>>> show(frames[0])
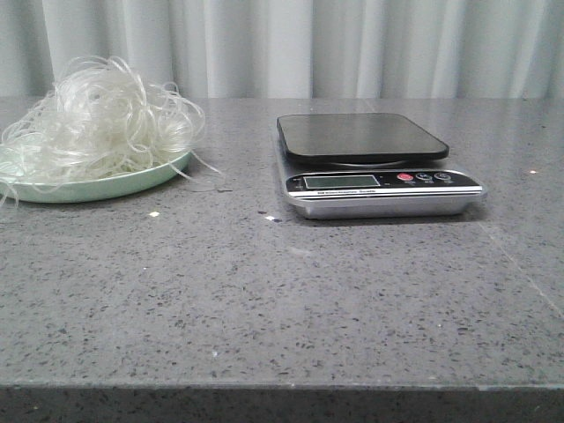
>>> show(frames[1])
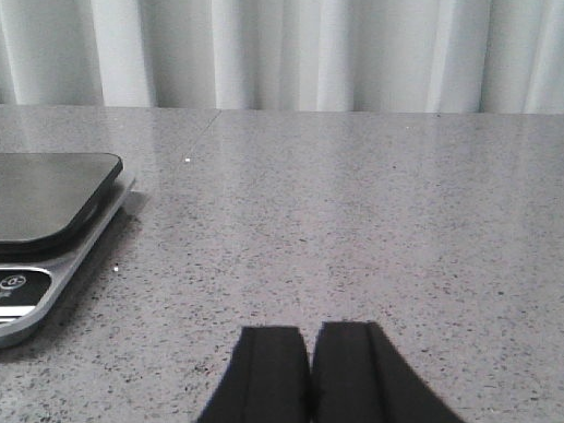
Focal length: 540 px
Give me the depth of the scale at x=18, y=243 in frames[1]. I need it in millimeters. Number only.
305
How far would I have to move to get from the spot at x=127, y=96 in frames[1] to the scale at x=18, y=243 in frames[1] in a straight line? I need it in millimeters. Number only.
448
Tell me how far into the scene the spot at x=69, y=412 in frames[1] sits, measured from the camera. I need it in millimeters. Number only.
228
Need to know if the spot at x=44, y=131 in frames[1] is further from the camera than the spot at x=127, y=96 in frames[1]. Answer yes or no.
No
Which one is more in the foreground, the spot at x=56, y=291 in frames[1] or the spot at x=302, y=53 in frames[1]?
spot at x=56, y=291 in frames[1]
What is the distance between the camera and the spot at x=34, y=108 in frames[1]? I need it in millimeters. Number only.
697
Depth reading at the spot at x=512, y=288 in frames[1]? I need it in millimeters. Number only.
310
